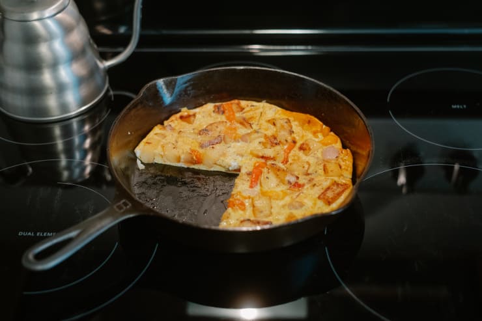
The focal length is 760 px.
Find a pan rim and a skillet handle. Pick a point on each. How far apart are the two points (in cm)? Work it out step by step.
Pan rim: pixel (257, 227), depth ≈ 69.2 cm
Skillet handle: pixel (76, 237), depth ≈ 66.8 cm
Gap in the image plane ≈ 15.9 cm
Depth gap = 69.2 − 66.8 = 2.4 cm
Total distance = √(gap in the image plane² + depth gap²) = √(15.9² + 2.4²) = 16.1 cm
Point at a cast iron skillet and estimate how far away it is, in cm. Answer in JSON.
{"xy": [207, 191], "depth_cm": 84.9}
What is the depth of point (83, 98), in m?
0.933
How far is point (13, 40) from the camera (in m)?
0.872
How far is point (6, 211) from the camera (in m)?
0.814
